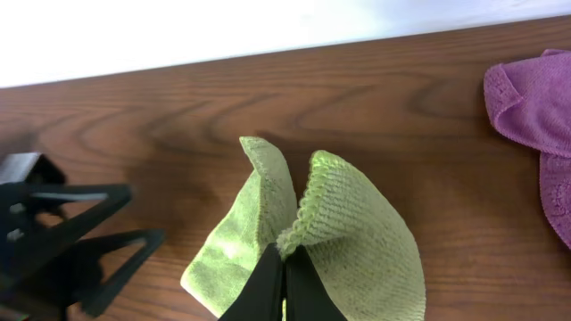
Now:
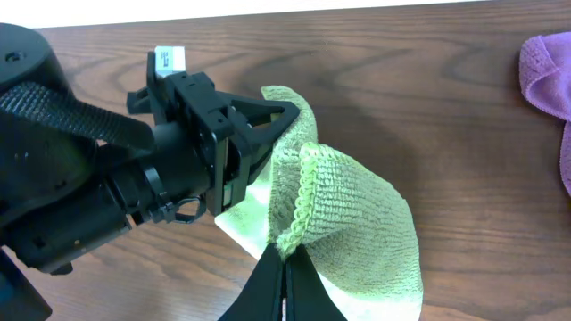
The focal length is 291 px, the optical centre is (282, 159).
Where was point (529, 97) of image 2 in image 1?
[499, 128]
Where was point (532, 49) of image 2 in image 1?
[494, 78]
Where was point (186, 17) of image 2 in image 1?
[150, 68]
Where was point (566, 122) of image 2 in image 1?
[540, 152]
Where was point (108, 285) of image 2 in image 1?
out of view
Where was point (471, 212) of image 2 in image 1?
[453, 259]
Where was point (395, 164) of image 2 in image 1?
hidden
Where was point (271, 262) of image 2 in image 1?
on the gripper
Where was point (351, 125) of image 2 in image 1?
hidden
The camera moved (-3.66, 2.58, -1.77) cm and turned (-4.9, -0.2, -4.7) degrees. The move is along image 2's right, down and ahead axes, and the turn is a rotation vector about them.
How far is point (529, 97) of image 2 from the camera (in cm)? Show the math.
Same point in image 1: (499, 128)
Lens distortion: small
With the camera's turn undone = (499, 128) rotated by (4.9, 0.2, 4.7) degrees = (506, 121)
Disparity in y = 121 - 97 = 24 px
Pixels from centre = 121 - 159 = -38 px
Depth = (focal length * move down - pixels from centre * move ahead) / disparity = (291 * 2.58 - (-38) * (-1.77)) / 24 = (750.78 - 67.26) / 24 = 683.52 / 24 = 28.5 cm
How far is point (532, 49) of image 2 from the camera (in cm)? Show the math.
Same point in image 1: (494, 78)
Lens distortion: small
With the camera's turn undone = (494, 78) rotated by (4.9, 0.2, 4.7) degrees = (508, 69)
Disparity in x = 508 - 532 = -24 px
Pixels from centre = 508 - 282 = 226 px
Depth = (focal length * move right - pixels from centre * move ahead) / disparity = (291 * (-3.66) - 226 * (-1.77)) / (-24) = (-1065.06 - (-400.02)) / (-24) = -665.04 / (-24) = 27.7 cm
